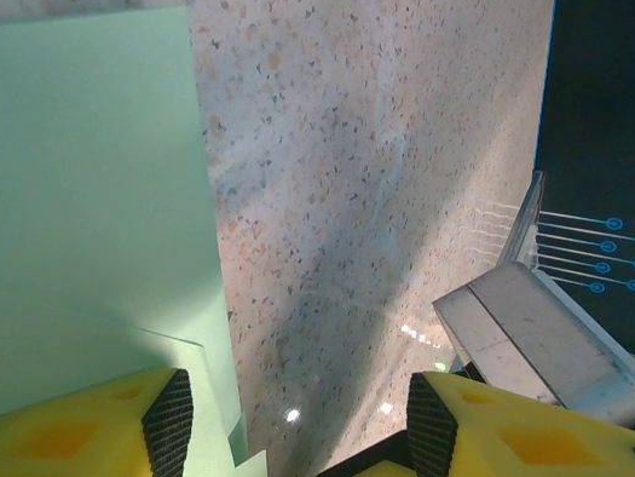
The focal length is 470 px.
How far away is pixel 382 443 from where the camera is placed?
0.506ft

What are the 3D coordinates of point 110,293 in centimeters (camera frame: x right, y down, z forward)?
(-3.5, 0.9, 7.8)

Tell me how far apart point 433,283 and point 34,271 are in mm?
235

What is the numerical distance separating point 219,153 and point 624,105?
55.5 cm

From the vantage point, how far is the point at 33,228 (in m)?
0.064

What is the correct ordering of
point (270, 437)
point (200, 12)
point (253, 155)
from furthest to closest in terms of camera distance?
point (270, 437)
point (253, 155)
point (200, 12)

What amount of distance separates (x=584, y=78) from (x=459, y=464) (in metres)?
0.559

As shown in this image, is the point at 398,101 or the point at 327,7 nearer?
the point at 327,7

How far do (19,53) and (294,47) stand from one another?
0.069 meters

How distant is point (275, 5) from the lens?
0.105 metres

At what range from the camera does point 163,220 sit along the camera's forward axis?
0.086m

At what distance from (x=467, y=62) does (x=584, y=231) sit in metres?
0.478

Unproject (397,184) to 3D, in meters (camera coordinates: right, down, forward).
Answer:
(0.032, -0.022, 0.192)

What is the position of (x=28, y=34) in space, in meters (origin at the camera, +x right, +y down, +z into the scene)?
(-0.039, -0.027, 0.059)

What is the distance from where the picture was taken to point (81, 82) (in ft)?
0.217

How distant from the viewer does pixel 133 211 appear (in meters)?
0.079

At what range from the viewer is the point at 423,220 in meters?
0.234

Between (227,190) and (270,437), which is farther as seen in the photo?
(270,437)

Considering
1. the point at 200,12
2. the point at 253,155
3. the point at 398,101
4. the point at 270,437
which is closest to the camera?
the point at 200,12

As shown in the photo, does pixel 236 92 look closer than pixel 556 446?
No

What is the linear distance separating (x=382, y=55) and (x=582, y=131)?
48.8 centimetres

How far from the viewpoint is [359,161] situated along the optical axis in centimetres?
15.9

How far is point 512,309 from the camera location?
0.347ft
